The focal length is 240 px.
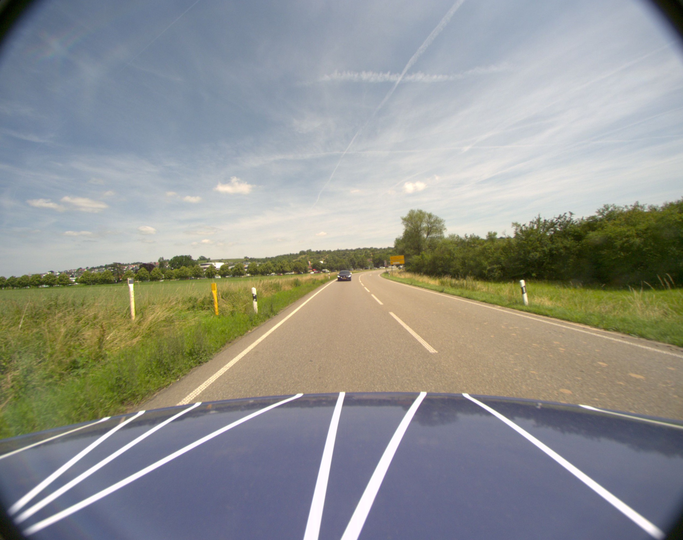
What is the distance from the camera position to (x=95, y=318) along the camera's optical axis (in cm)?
600

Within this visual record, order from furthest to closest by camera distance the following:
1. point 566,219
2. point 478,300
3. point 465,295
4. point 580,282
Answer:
point 566,219 → point 580,282 → point 465,295 → point 478,300

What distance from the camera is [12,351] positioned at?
4.38 meters

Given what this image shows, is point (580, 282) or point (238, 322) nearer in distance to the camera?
point (238, 322)

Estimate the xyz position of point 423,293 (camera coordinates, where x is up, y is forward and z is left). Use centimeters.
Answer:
(-129, 1481, -495)

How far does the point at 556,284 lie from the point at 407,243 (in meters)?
37.7

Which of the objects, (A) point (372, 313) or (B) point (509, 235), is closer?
(A) point (372, 313)

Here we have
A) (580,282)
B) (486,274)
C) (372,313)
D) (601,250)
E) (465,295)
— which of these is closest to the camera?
(372,313)

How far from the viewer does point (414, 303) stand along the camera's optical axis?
10788mm

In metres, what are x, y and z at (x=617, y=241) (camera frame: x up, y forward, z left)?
(2.16, 16.40, -18.79)

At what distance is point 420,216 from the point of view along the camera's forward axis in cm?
5759

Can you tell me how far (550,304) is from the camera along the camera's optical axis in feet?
38.5

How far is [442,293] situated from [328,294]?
703 centimetres

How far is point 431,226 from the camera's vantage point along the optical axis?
58234mm

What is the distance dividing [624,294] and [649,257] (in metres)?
4.16

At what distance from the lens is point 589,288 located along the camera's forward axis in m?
17.9

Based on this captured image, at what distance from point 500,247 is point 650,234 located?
12.5 m

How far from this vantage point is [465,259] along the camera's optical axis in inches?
1376

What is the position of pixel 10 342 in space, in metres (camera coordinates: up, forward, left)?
(-1.48, 5.10, 7.07)

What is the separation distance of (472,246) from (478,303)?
3213 centimetres

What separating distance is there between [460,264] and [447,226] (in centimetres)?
2515

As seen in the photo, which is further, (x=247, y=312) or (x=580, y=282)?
(x=580, y=282)

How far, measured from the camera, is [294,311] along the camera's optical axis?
986 cm
